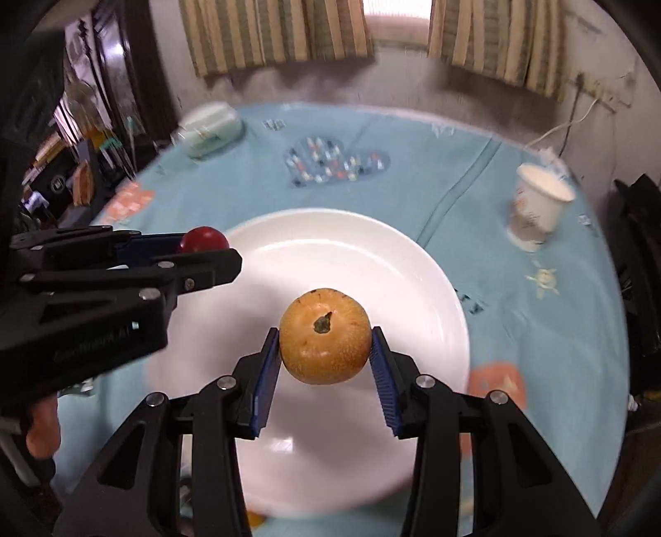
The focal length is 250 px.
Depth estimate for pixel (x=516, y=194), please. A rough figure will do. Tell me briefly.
Approximately 0.21 m.

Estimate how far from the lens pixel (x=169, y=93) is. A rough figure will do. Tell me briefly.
Approximately 1.05 m.

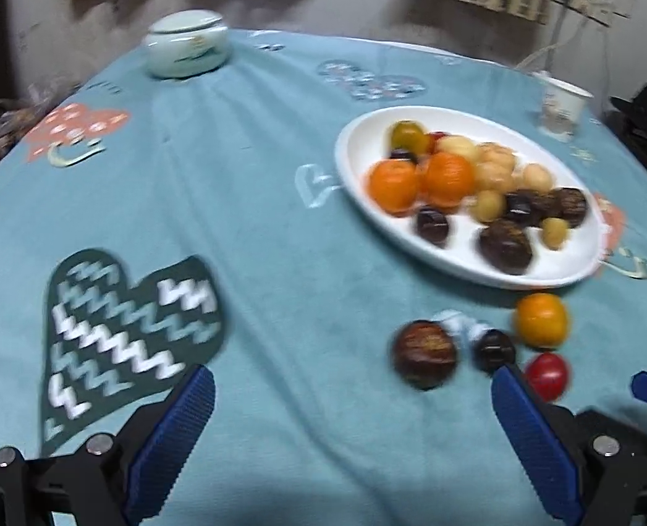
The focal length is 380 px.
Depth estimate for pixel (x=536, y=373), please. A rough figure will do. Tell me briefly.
Approximately 0.19 m.

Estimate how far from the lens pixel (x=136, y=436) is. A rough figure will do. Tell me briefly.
Approximately 0.08 m.

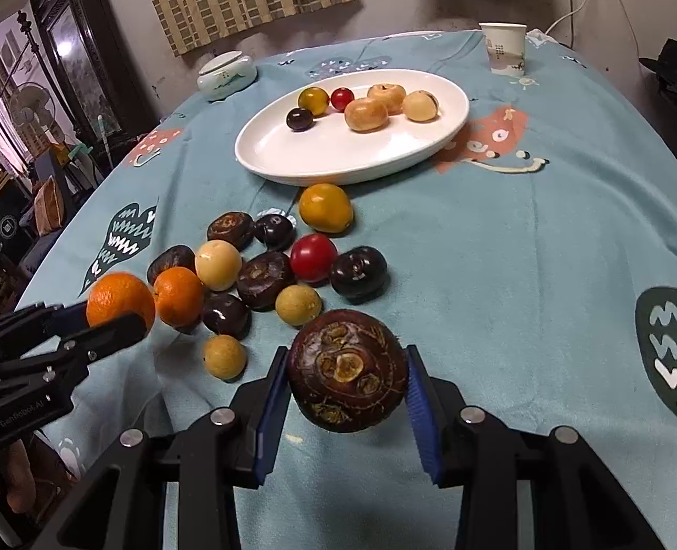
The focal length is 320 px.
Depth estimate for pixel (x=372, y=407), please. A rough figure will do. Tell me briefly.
Approximately 0.10 m.

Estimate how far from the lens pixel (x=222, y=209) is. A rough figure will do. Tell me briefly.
Approximately 0.31 m.

